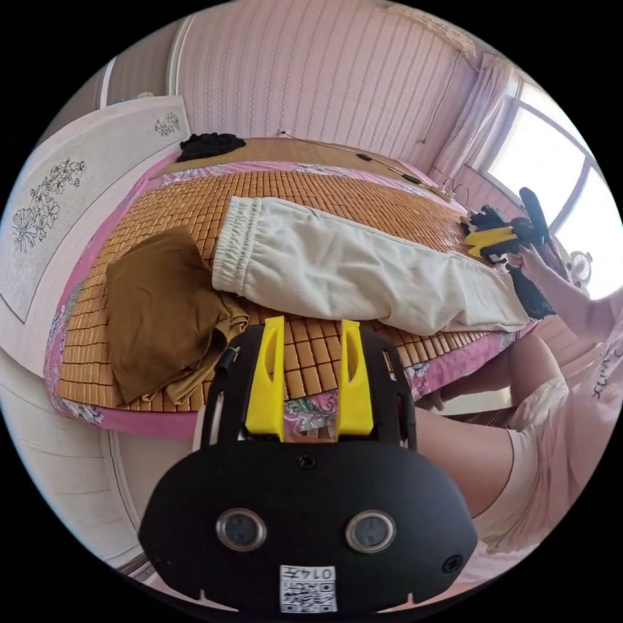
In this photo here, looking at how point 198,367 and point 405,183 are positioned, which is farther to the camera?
point 405,183

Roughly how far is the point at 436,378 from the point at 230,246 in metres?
0.436

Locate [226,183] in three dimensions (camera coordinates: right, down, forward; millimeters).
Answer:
(-336, -502, 527)

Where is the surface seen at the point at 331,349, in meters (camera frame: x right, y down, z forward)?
(0.026, 0.050, 0.286)

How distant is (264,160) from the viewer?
716 mm

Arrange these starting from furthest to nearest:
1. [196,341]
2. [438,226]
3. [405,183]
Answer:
[405,183] → [438,226] → [196,341]

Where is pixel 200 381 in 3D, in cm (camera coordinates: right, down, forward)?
(-16.5, 9.1, 22.1)

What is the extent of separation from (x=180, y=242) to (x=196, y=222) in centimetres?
14.7

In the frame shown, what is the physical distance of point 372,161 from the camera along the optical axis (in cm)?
110.0

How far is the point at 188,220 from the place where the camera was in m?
0.394

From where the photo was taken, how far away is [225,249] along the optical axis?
0.765 ft

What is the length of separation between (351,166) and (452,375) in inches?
46.45

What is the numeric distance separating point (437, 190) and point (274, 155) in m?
1.237

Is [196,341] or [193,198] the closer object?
[196,341]

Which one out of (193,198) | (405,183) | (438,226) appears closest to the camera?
(193,198)

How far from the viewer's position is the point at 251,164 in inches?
26.34

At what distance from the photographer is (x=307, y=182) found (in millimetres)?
606

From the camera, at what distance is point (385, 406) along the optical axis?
0.067 m

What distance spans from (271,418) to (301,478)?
0.088 feet

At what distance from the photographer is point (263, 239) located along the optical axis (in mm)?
249

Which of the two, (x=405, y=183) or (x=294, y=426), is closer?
(x=294, y=426)

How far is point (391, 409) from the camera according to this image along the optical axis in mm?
66

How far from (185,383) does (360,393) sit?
0.256m
